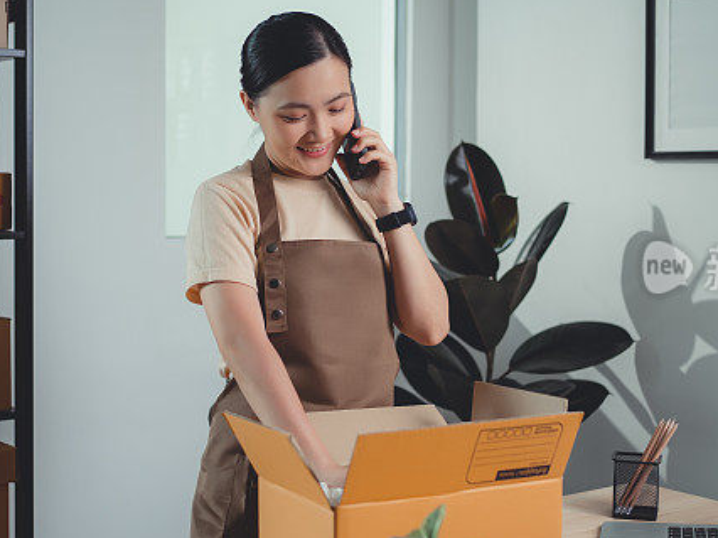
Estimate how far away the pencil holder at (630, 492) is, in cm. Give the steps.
Edges: (635, 452), (635, 520)
Real span ≈ 12.7 cm
Span in pixels = 520 - 452 = 68 px
Focal length ≈ 1170 px
Distance from the camera = focal length * real span / span in pixels = 1170 * 12.7 / 68 = 218.5 cm
